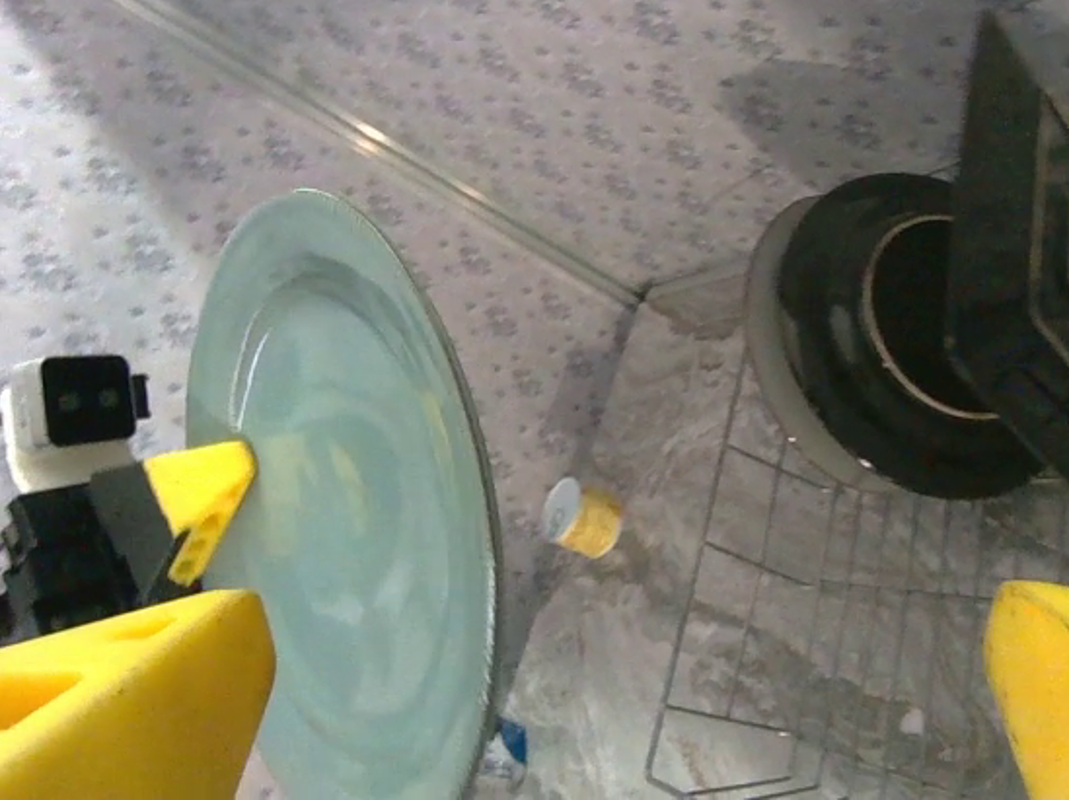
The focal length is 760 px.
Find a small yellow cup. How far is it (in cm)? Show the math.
Position in the image: (583, 516)
Edges: (545, 503), (619, 532)
Apparent span = √((619 - 545)² + (532 - 503)²) = 79 px
True span ≈ 9.3 cm
Depth = focal length × true span / apparent span = 760 × 9.3 / 79 = 89.5 cm
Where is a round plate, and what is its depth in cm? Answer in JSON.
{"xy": [361, 536], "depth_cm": 26.7}
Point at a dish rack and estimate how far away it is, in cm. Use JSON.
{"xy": [824, 678], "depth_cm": 56.5}
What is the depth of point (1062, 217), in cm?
38.0
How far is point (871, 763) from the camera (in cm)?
50.7
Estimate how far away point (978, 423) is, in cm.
45.2
